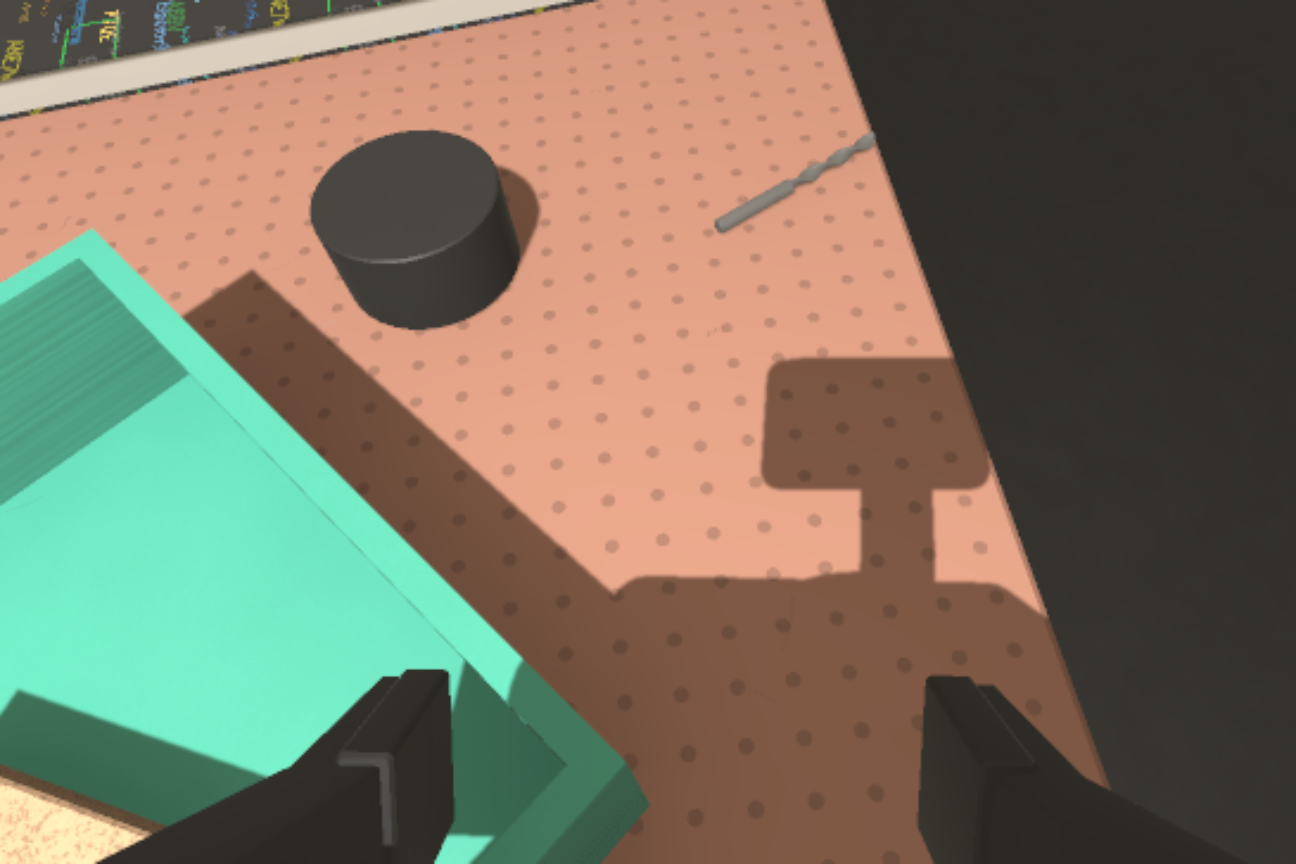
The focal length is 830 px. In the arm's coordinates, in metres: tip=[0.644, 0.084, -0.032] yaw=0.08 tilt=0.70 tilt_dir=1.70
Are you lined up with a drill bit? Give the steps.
Drill bit: pixel (789, 186)
Going straight down, the gripper lands at: (694, 789)
Error right in the image ≈ 0.026 m
Error up in the image ≈ 0.158 m
Image right, in the arm's axes = (cos(yaw), sin(yaw)) = (cos(0.08), sin(0.08)) = (0.997, 0.080)
Image up, in the arm's axes = (-sin(yaw), cos(yaw)) = (-0.080, 0.997)
Move = error right × image right + error up × image up = 0.026 × (0.997, 0.080) + 0.158 × (-0.080, 0.997) = (0.013, 0.160) m
New position = tip + move = (0.644, 0.084) + (0.013, 0.160) = (0.657, 0.244) m
Length of the move = √(0.013² + 0.160²) = 0.161 m
Lined up (within 0.02 m)? 0.161 ≥ 0.02, so no
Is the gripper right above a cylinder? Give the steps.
Cylinder: pixel (418, 229)
Going straight down, the gripper lands at: (694, 789)
Error right in the image ≈ -0.066 m
Error up in the image ≈ 0.122 m
Image right, in the arm's axes = (cos(yaw), sin(yaw)) = (cos(0.08), sin(0.08)) = (0.997, 0.080)
Image up, in the arm's axes = (-sin(yaw), cos(yaw)) = (-0.080, 0.997)
Move = error right × image right + error up × image up = -0.066 × (0.997, 0.080) + 0.122 × (-0.080, 0.997) = (-0.076, 0.116) m
New position = tip + move = (0.644, 0.084) + (-0.076, 0.116) = (0.568, 0.200) m
Length of the move = √((-0.076)² + 0.116²) = 0.139 m
Lined up (within 0.02 m)? 0.139 ≥ 0.02, so no
